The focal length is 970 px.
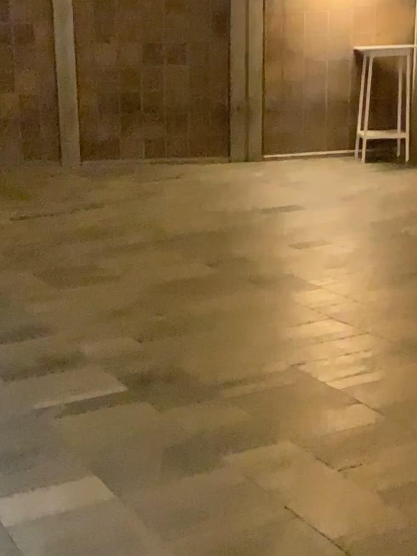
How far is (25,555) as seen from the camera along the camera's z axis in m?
2.88

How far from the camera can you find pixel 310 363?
4.52 metres

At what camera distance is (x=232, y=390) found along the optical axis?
4194 mm

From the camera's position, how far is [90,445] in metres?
3.67

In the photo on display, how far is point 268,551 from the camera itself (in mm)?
2912

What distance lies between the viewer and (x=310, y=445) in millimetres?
3652

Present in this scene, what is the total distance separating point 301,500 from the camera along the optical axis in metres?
3.23
